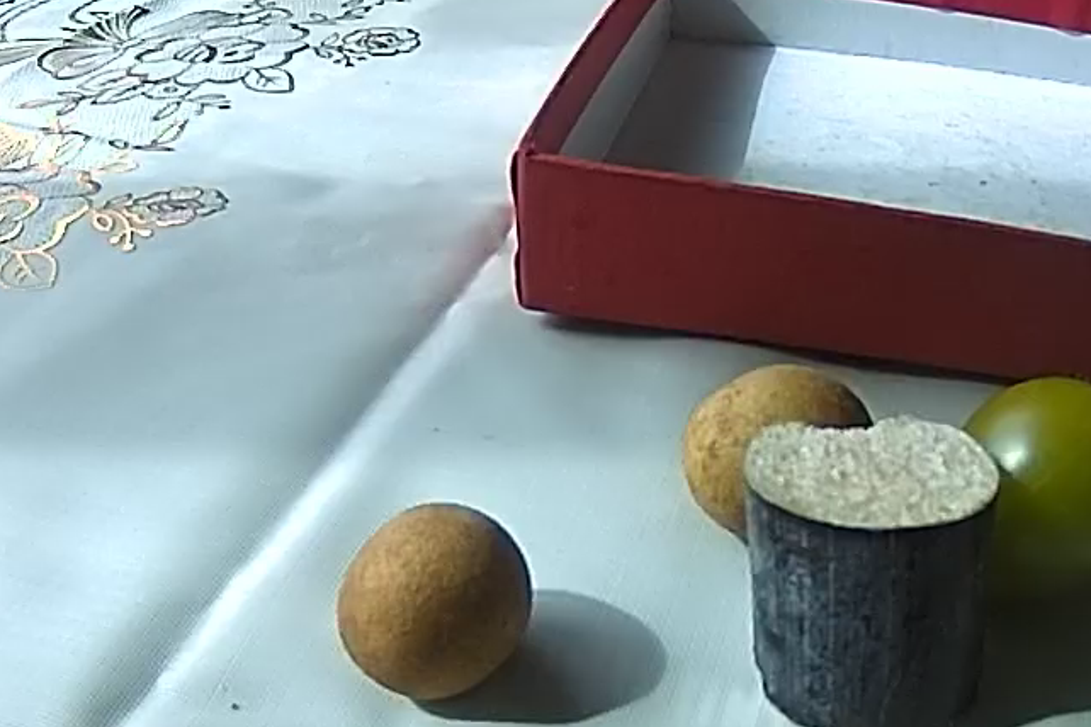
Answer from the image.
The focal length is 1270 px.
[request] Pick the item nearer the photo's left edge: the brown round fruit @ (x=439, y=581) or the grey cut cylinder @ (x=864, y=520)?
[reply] The brown round fruit
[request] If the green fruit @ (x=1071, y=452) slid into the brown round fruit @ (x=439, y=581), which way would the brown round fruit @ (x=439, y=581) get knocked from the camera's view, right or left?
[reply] Left
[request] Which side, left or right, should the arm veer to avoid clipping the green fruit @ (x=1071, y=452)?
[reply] Left
